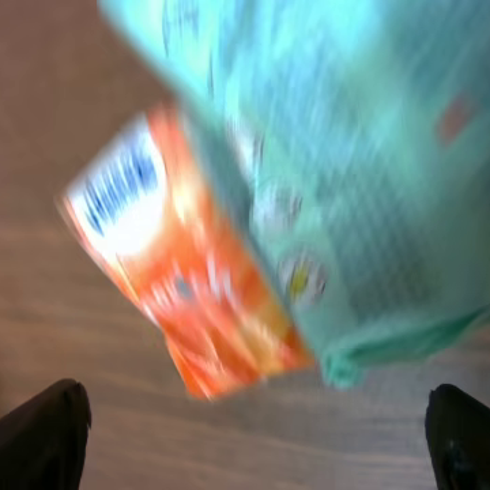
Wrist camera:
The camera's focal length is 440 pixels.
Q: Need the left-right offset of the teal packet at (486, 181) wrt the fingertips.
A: Right by 5.2cm.
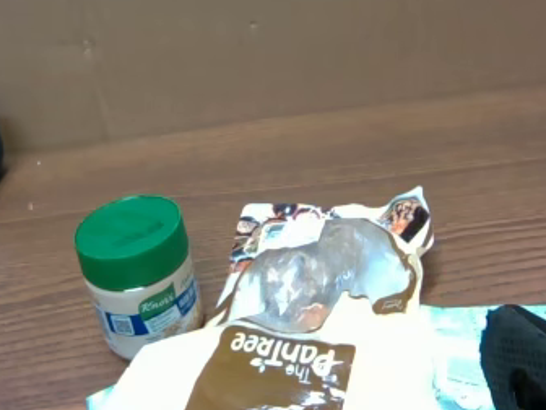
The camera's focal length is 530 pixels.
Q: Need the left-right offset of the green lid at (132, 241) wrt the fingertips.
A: Left by 5.9cm.
